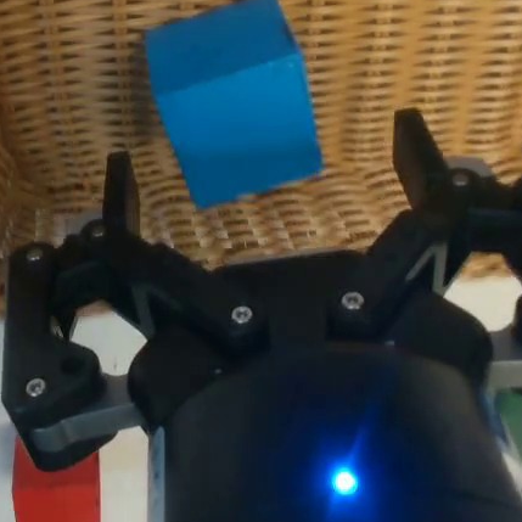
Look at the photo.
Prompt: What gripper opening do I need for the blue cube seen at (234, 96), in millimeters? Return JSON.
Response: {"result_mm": 49}

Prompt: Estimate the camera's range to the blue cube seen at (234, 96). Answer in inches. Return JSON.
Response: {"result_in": 9.5}

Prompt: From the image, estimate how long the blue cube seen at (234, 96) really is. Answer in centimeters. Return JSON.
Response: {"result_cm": 6.8}

